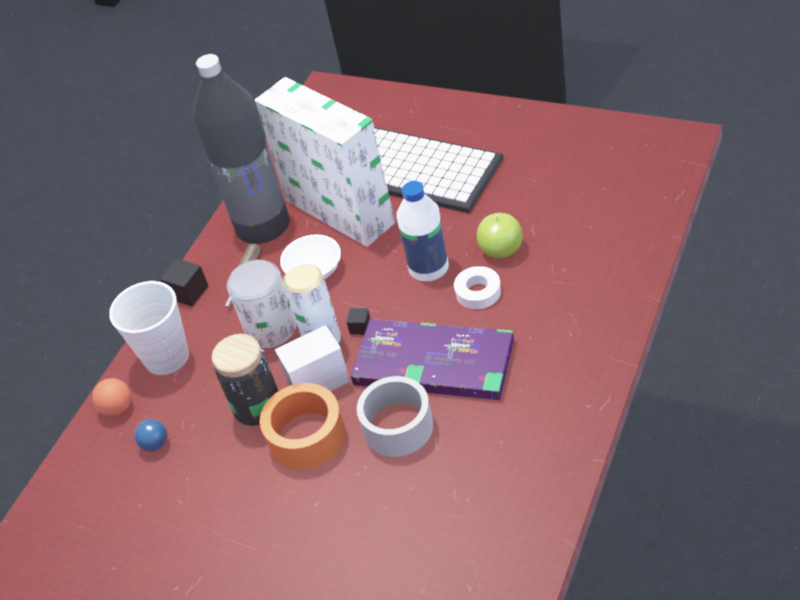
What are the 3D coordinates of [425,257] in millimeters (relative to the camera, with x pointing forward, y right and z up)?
(1646, 36, 60)

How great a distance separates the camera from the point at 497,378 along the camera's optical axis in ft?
4.983

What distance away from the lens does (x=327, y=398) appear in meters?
1.505

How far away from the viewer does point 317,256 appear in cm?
174.4

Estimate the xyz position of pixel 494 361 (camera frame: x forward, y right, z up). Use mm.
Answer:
(1539, 124, -81)

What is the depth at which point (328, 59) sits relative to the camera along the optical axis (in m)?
3.584

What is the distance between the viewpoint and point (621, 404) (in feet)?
4.875

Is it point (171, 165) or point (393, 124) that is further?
point (171, 165)

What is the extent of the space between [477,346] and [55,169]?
2222 mm

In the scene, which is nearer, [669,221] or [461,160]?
[669,221]

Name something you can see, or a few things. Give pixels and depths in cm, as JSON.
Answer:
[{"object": "ball", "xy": [150, 435], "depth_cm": 152.3}, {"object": "bowl", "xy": [312, 253], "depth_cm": 174.6}]

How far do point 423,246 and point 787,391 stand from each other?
4.011 feet

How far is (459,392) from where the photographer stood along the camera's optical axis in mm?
1527

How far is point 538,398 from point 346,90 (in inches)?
29.54

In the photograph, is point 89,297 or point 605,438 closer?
point 605,438

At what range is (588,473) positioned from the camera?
1.425 metres

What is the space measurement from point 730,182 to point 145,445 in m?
1.915

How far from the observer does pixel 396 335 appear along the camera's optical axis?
1.595 m
